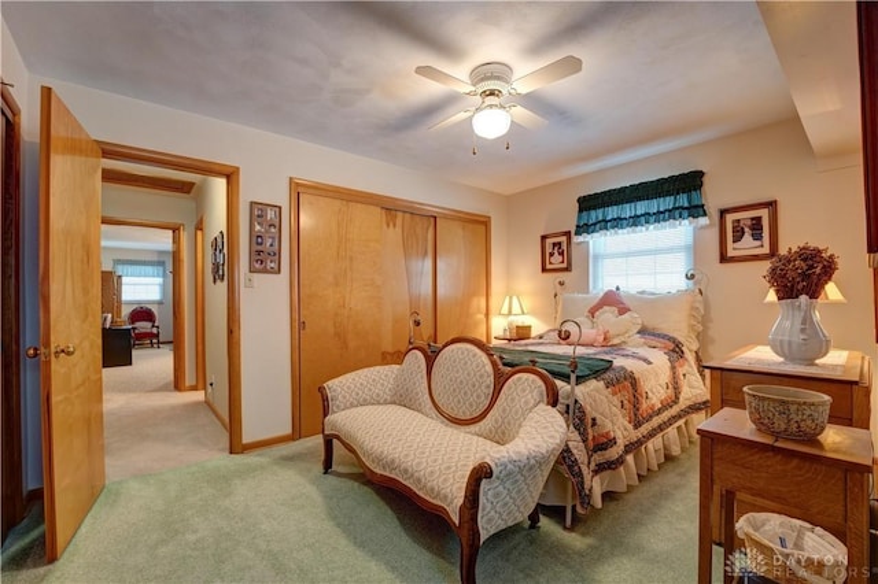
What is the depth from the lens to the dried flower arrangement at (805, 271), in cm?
170.6
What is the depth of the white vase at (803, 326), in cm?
172.3
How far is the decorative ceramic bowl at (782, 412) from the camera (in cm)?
111.5
